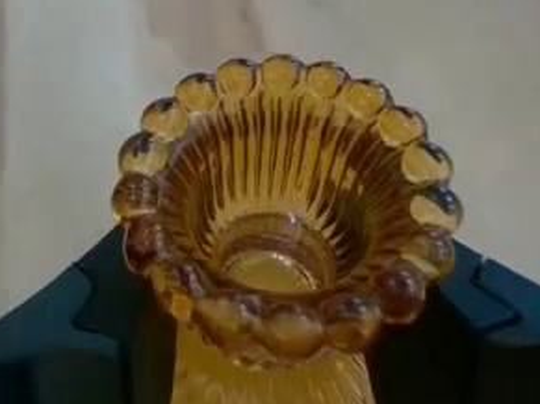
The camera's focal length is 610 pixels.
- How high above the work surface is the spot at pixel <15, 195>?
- 0.0 inches.
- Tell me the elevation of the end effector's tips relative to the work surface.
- 2.1 inches.
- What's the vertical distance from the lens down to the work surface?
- 6.1 inches.
